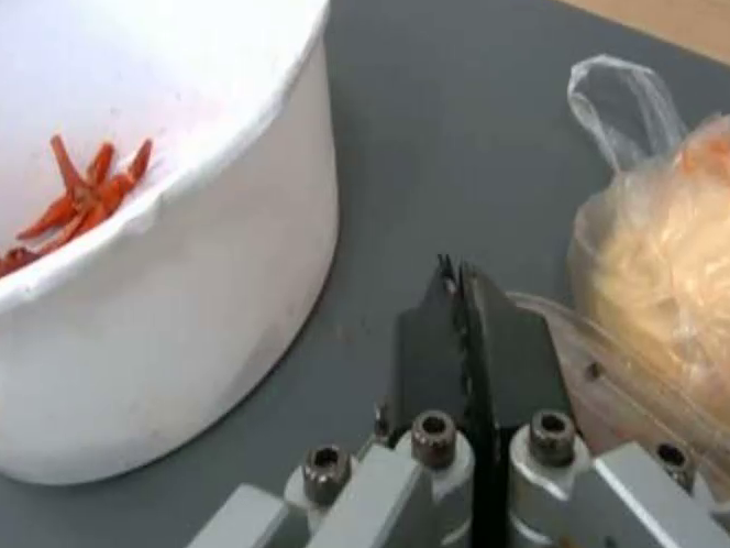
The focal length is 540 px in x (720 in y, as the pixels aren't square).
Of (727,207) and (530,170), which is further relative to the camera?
(530,170)

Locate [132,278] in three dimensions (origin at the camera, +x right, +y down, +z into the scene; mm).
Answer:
(-69, 1, 165)

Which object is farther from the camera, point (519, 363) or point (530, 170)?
point (530, 170)

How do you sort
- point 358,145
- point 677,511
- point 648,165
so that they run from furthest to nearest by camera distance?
point 358,145 → point 648,165 → point 677,511

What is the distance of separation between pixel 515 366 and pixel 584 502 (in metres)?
0.029

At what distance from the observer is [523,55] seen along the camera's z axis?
330 millimetres

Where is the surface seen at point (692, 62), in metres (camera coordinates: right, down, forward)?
(0.185, -0.090, 0.288)

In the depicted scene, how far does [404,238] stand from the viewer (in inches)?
10.29

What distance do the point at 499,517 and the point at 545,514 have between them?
0.014 metres

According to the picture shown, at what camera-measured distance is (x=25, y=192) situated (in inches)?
12.36

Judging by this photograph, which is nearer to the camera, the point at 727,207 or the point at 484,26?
the point at 727,207

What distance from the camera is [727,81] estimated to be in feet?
0.889

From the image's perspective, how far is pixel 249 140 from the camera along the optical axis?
16.7 centimetres

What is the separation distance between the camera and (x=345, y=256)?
264 mm

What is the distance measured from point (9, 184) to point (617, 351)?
313mm

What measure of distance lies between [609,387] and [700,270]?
0.038m

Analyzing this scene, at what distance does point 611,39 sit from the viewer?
1.044ft

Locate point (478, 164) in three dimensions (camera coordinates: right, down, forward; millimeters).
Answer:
(60, -43, 280)

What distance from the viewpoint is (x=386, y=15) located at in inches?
15.70

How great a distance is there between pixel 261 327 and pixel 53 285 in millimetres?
82

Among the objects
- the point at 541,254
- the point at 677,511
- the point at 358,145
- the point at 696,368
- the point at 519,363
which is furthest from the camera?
the point at 358,145

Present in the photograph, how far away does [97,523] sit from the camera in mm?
212

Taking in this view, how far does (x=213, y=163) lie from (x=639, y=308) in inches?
5.25
